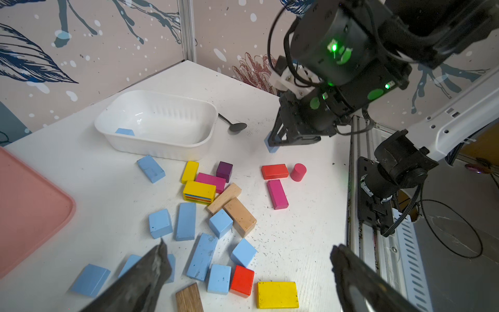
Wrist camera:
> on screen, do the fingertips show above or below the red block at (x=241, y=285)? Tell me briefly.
The fingertips appear above the red block at (x=241, y=285) in the image.
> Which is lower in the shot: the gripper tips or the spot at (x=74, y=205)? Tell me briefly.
In the shot, the gripper tips appear lower than the spot at (x=74, y=205).
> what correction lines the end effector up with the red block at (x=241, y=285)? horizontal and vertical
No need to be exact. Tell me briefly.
You'd go 9 millimetres left and 183 millimetres down.
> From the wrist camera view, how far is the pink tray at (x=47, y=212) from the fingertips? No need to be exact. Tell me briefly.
I'd put it at 396 millimetres.
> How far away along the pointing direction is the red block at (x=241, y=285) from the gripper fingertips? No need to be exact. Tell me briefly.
Estimated 80 millimetres.
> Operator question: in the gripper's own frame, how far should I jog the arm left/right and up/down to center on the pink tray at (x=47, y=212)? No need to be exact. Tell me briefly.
Go 339 millimetres left and 131 millimetres down.
